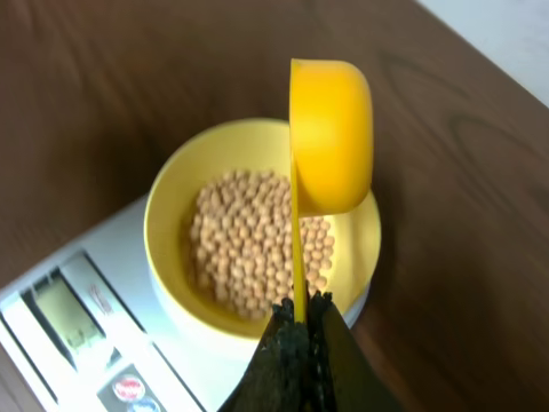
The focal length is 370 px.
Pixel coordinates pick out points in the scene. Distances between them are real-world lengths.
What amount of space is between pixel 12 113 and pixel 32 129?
0.069 feet

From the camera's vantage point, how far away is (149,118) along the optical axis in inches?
11.81

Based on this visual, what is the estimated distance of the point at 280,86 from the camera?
33.1 centimetres

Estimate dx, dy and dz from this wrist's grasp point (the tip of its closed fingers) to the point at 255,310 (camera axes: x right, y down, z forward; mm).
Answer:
(-15, 23, 112)

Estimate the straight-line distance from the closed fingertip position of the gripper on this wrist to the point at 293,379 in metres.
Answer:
0.031

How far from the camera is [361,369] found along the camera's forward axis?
63 mm

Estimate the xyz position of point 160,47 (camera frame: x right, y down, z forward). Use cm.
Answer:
(-10.0, -13.9, 33.0)

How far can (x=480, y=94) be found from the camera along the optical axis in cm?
36.5

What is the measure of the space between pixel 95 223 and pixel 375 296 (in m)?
0.204

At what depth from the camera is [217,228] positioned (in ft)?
0.714

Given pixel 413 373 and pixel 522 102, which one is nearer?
pixel 413 373

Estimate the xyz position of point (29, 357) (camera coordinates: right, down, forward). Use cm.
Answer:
(-13.5, 8.4, 21.1)

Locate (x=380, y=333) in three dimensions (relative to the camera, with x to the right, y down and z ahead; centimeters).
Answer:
(7.4, 8.9, 25.6)

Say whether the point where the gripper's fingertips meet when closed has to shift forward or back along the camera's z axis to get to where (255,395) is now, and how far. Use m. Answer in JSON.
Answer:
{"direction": "back", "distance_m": 0.034}

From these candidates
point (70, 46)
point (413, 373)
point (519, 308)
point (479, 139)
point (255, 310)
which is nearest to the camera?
point (255, 310)

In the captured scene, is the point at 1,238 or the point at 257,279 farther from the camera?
the point at 1,238

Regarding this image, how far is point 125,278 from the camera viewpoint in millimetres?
227

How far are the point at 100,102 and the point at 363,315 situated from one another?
25.9 centimetres

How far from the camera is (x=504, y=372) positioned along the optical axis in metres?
0.257

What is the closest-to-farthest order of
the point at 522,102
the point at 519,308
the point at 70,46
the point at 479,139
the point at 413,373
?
the point at 413,373 → the point at 519,308 → the point at 70,46 → the point at 479,139 → the point at 522,102

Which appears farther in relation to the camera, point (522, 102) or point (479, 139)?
point (522, 102)

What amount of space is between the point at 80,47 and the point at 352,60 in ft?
0.796

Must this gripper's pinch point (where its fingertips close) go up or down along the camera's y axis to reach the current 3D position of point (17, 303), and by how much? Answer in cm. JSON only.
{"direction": "down", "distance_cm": 2.2}

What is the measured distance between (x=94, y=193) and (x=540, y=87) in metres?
0.430

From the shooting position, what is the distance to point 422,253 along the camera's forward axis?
0.934 ft

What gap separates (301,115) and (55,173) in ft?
0.744

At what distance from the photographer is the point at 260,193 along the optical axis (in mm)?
228
